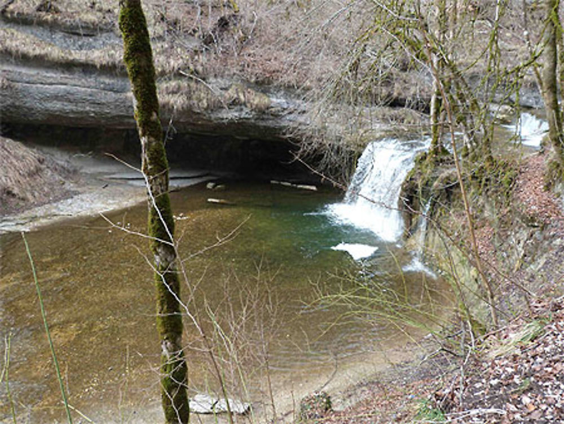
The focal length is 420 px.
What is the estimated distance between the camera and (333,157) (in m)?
6.73

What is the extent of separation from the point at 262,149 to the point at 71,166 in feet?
21.3

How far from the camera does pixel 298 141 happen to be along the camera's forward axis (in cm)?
1389

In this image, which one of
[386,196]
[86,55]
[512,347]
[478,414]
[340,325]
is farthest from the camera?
[86,55]

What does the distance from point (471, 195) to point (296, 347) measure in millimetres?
2944

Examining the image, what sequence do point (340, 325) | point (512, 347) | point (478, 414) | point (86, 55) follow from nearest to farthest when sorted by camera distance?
point (478, 414)
point (512, 347)
point (340, 325)
point (86, 55)

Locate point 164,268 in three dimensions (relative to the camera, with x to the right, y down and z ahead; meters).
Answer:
(-0.79, 0.38, 2.85)

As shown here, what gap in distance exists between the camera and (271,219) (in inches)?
413

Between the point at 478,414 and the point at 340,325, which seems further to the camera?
the point at 340,325

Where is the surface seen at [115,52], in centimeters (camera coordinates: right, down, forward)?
(-466, -446, 1187)

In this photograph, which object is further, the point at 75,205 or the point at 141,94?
the point at 75,205

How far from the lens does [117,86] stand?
11992 mm

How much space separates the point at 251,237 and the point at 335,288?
2.78 m

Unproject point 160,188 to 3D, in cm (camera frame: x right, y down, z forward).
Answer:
(-82, -16, 286)

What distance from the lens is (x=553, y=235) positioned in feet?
17.2

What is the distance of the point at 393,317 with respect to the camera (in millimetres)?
2490

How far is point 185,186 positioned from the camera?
13.6 metres

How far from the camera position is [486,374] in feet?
8.32

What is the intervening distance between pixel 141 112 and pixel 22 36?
11381 mm

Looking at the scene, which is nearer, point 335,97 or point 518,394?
point 518,394

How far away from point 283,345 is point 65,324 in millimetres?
3093

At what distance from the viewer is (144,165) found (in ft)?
9.04

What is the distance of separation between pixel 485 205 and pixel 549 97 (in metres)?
1.86
